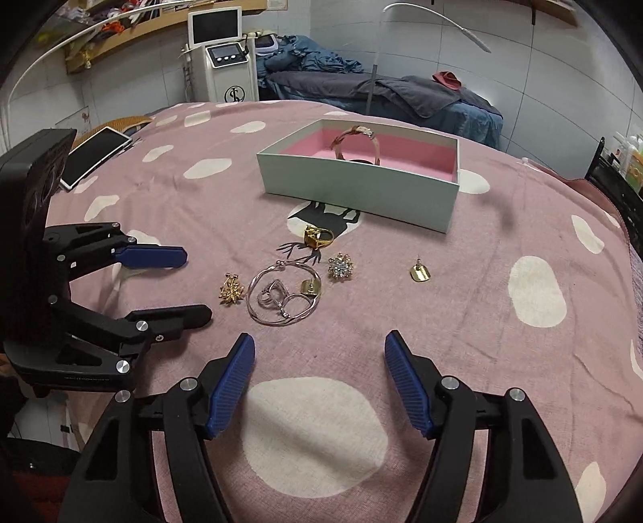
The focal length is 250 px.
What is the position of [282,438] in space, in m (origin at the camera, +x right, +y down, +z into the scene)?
(-0.017, 0.075, 0.092)

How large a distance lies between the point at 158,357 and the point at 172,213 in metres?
0.17

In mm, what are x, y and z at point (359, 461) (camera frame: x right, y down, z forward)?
(16, 80, 80)

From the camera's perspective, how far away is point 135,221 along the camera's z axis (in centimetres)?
21.5

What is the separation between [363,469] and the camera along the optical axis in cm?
7.8

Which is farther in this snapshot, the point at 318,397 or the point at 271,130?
the point at 271,130

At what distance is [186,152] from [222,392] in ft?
1.38

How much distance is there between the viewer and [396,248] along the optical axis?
185mm

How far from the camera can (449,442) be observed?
0.05m

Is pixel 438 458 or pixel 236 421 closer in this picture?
pixel 438 458

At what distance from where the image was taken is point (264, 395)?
10.7 centimetres

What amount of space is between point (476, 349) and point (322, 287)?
0.349 ft

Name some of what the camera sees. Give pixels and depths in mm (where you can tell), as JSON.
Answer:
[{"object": "gold ring", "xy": [318, 237]}, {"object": "pink watch", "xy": [356, 143], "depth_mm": 314}, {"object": "white machine", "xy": [224, 60]}, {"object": "tablet", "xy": [95, 154]}, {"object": "gold spiky brooch", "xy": [231, 293], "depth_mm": 160}, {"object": "pale green box", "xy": [361, 188], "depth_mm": 205}]

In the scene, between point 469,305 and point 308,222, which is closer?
point 469,305

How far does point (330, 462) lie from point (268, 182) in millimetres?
251

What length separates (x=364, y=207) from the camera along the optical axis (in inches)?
8.59

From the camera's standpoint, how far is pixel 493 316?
0.13 meters

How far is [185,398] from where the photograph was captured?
0.06 meters
